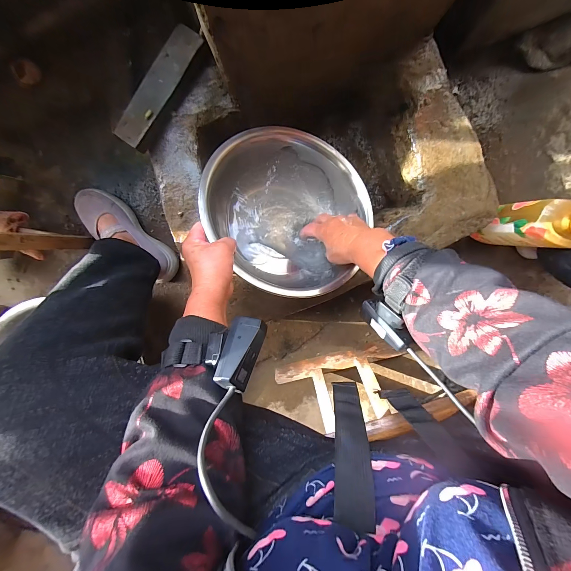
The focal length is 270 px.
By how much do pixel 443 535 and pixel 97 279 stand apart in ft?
1.479

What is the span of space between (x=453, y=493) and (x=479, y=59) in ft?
2.497

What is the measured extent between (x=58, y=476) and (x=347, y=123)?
2.210ft

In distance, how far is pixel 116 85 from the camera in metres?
0.552

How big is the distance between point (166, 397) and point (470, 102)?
0.775 meters

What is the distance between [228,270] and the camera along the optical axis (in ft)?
1.093

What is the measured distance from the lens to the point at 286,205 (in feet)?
1.574

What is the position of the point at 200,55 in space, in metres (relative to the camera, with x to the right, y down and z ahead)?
(-0.137, -0.374, 0.442)

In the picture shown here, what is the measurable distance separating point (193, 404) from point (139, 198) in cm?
53.3

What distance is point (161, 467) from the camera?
0.206 metres

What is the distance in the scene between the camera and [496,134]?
58.8cm

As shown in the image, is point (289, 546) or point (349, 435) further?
point (349, 435)

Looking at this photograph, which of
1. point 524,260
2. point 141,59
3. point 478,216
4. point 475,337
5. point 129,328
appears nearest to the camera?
point 475,337

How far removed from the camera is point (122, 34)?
53.9 centimetres

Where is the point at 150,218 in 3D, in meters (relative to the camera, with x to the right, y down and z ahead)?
(-0.305, -0.152, 0.614)

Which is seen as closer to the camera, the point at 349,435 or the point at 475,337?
the point at 475,337

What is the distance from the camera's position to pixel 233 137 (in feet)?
1.295

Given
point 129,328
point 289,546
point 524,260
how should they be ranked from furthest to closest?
point 524,260 > point 129,328 > point 289,546

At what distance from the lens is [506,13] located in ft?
1.553

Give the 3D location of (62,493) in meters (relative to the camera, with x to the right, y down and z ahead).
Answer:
(-0.175, 0.163, 0.213)

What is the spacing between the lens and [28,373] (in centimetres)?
23.1

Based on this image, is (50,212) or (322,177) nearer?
(322,177)

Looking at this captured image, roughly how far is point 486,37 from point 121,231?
78.6cm
